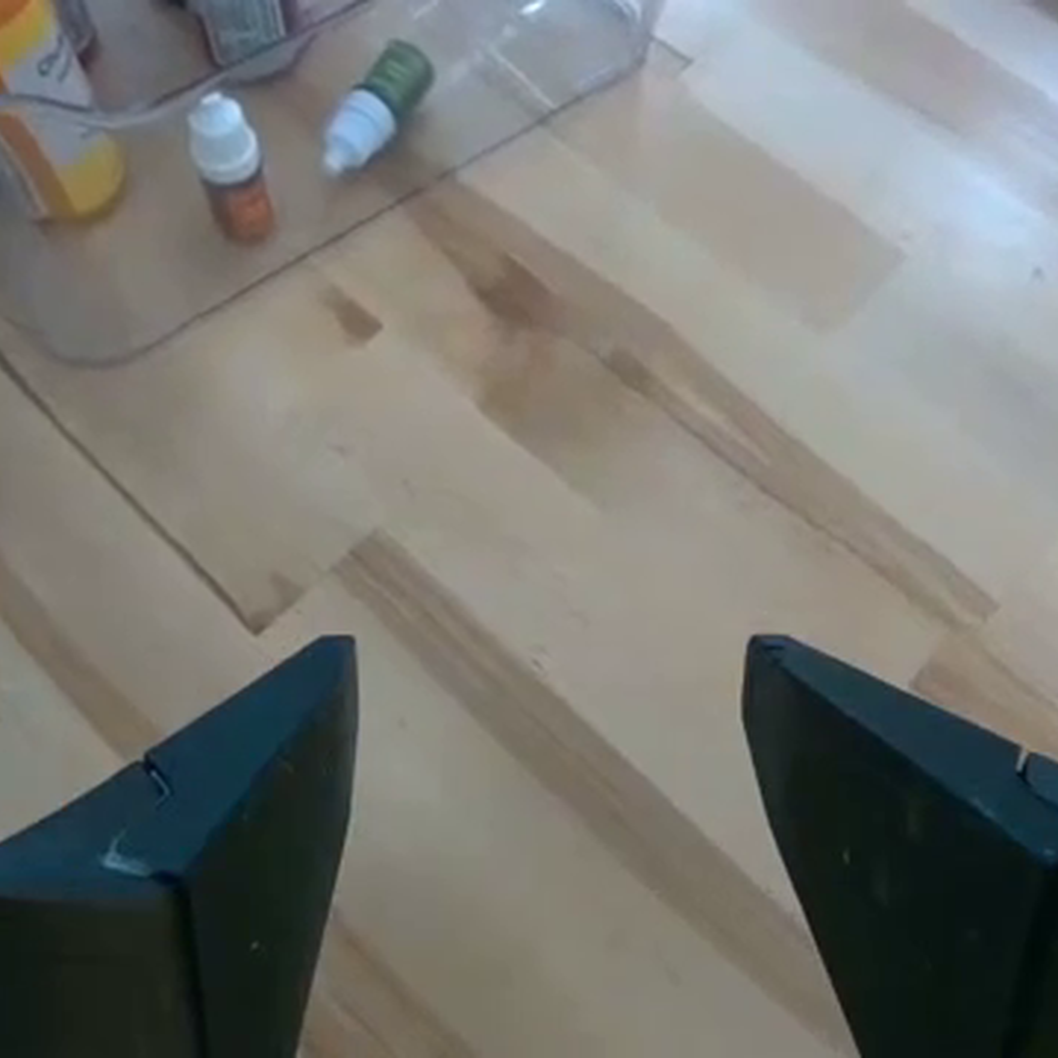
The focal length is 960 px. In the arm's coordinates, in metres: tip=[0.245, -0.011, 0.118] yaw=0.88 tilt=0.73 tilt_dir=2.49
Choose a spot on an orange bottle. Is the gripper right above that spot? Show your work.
Orange bottle: at (19, 54)
Where the gripper would land: (546, 802)
Gap right in the picture ≈ -0.129 m
Gap up in the picture ≈ 0.173 m
Picture right, in the arm's axes = (cos(yaw), sin(yaw)) = (cos(0.88), sin(0.88)) = (0.637, 0.771)
Picture up, in the arm's axes = (-sin(yaw), cos(yaw)) = (-0.771, 0.637)
Move = gap right · picture right + gap up · picture up = -0.129 · (0.637, 0.771) + 0.173 · (-0.771, 0.637) = (-0.216, 0.011) m
Target = tip + move = (0.245, -0.011) + (-0.216, 0.011) = (0.029, 0.000) m
Distance to move = √((-0.216)² + 0.011²) = 0.216 m
Lined up (within 0.02 m)? 0.216 ≥ 0.02, so no
